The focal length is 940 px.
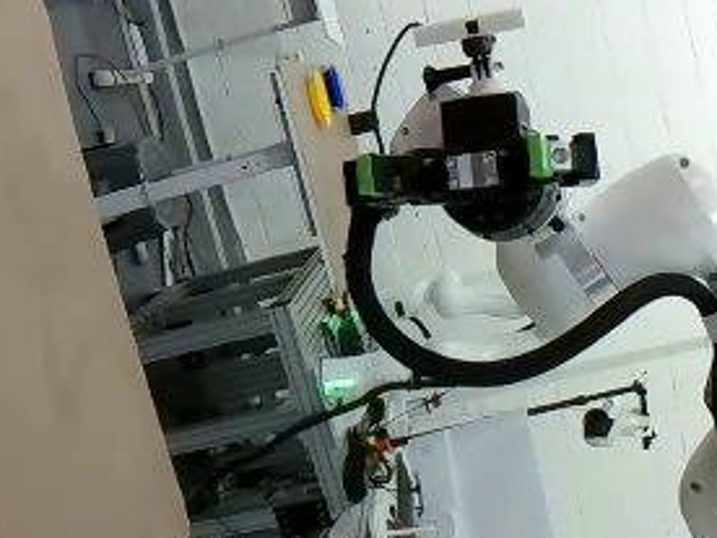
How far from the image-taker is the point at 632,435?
13.624 feet

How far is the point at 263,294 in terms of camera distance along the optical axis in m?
2.91

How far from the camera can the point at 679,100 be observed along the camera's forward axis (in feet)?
12.47

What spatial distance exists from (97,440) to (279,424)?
6.658 ft

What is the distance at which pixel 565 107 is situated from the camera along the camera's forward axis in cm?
384.6

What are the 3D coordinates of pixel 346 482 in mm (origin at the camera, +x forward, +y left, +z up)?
(3164, 41, -725)

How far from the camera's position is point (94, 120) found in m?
3.18

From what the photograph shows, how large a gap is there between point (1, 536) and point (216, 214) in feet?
10.89

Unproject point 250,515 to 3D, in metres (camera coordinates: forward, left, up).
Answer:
(3.321, 0.396, -0.888)

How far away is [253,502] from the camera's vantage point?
327.2 centimetres

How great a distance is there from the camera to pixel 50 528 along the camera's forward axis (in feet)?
2.34

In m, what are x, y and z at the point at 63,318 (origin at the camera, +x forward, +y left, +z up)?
(0.822, 0.266, -0.040)

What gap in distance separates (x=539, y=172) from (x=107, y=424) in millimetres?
496

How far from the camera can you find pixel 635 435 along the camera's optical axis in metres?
4.15

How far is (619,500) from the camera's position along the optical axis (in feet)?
13.84
